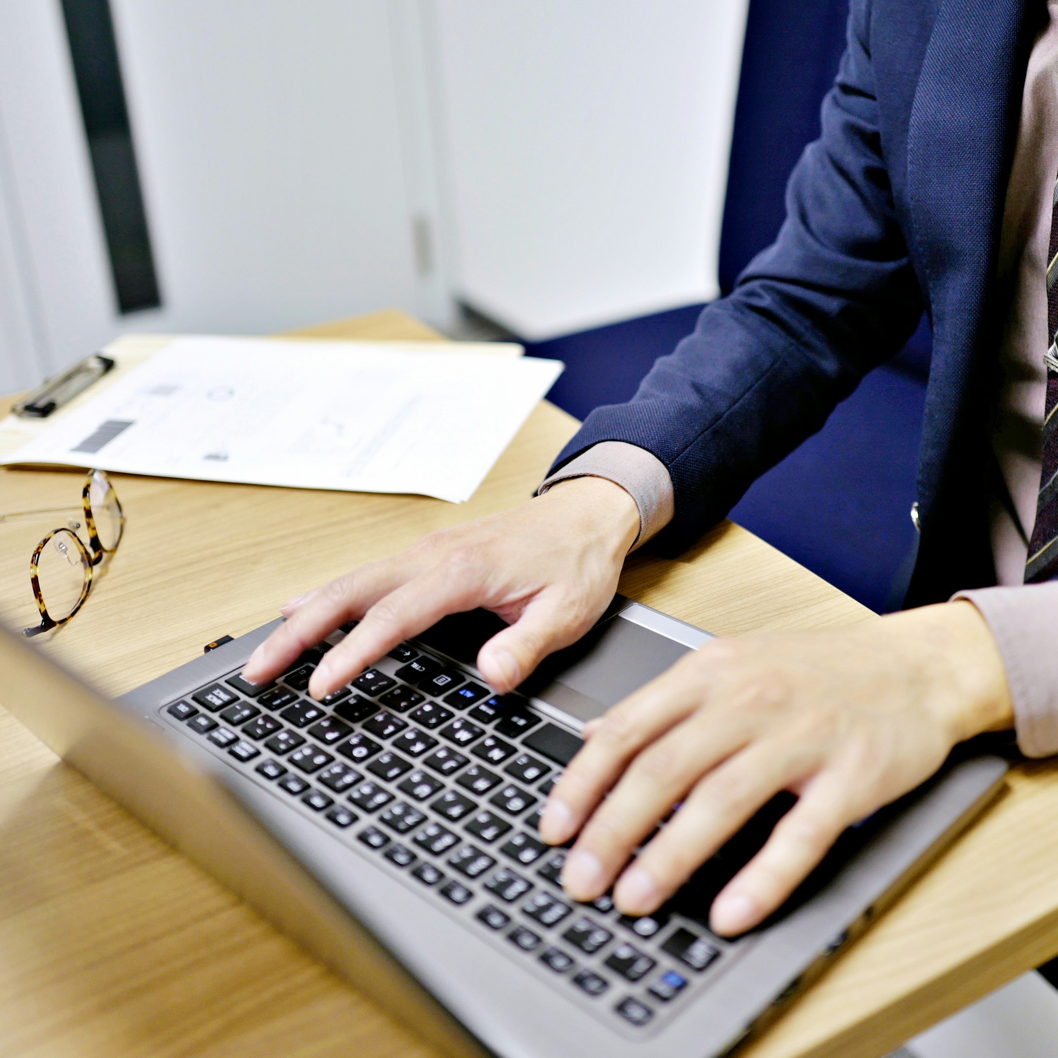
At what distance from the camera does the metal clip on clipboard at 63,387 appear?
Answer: 88.9 cm
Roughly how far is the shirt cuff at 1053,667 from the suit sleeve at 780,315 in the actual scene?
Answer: 31.5 cm
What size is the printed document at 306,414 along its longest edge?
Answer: 30.9 cm
